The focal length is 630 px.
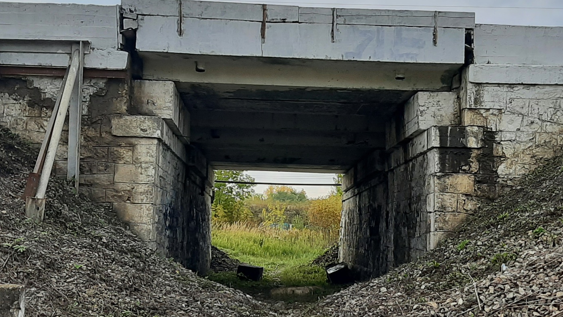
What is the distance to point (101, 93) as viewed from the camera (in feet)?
29.1

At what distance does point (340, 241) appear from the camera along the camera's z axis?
57.8 feet

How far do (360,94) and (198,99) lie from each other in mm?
2780

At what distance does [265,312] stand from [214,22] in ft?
13.4

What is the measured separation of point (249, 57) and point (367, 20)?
1790 millimetres

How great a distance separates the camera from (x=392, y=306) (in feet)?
21.8

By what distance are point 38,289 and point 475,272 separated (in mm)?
4348

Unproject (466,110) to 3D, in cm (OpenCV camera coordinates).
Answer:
(268, -70, 915)

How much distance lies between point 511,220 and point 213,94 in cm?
503

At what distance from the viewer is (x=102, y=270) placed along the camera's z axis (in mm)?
6506

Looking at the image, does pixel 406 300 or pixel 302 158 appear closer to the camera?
pixel 406 300

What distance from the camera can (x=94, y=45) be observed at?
28.8ft

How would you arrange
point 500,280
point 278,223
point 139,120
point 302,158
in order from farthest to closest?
point 278,223 → point 302,158 → point 139,120 → point 500,280

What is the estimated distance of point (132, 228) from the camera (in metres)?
8.59

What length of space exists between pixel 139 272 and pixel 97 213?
1538mm

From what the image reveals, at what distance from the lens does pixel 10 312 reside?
12.3 ft

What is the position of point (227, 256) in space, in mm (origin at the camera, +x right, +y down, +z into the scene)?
(-1543, 2790, 17871)

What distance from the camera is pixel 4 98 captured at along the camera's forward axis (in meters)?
8.94

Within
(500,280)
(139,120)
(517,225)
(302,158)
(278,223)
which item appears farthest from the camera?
(278,223)

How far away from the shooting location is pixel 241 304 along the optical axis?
299 inches

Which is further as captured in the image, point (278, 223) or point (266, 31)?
point (278, 223)

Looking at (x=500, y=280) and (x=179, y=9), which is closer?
(x=500, y=280)

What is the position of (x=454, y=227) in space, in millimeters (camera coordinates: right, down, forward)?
(2433, 968, 8896)
